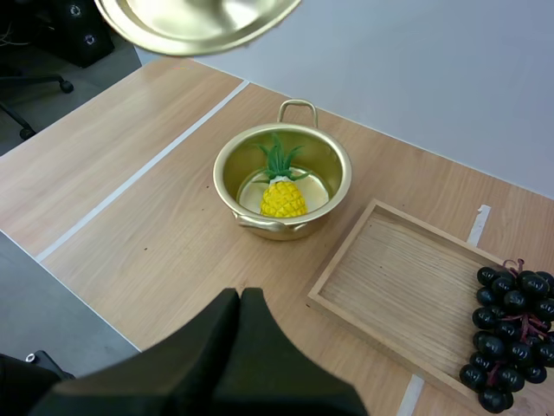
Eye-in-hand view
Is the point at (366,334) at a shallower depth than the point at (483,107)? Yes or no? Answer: yes
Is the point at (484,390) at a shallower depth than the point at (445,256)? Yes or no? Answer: yes
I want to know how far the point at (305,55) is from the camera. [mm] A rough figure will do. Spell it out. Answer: five hundred sixteen millimetres
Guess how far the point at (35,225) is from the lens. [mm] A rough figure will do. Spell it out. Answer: four hundred fifty-two millimetres
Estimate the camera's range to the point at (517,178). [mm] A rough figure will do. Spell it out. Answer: four hundred fifty-seven millimetres
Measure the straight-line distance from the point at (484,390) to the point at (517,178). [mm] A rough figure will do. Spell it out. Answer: three hundred millimetres
